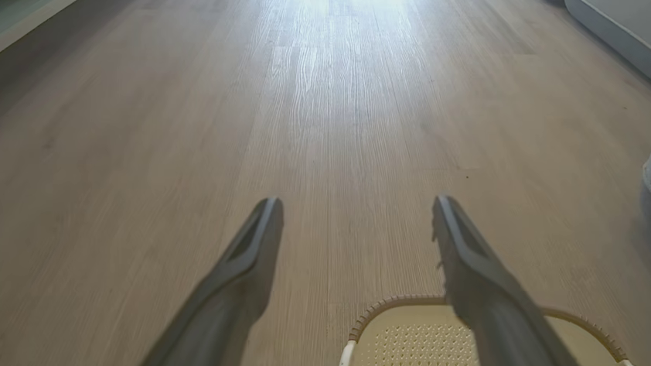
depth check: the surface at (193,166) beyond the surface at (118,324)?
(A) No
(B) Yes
(B)
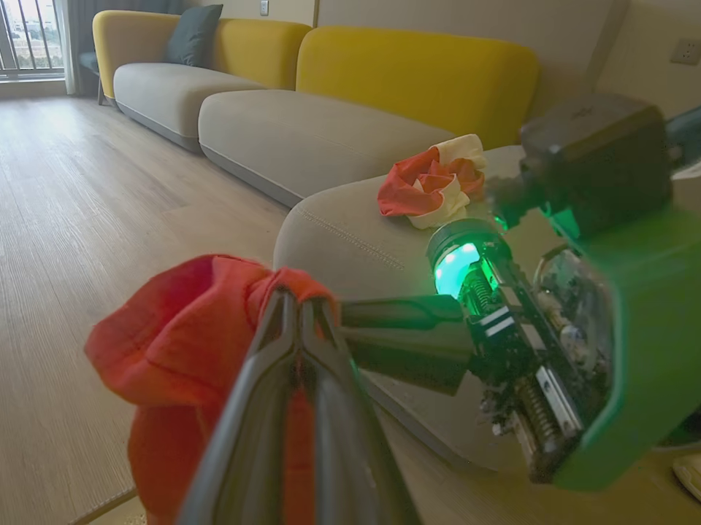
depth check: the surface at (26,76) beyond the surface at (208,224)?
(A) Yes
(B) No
(A)
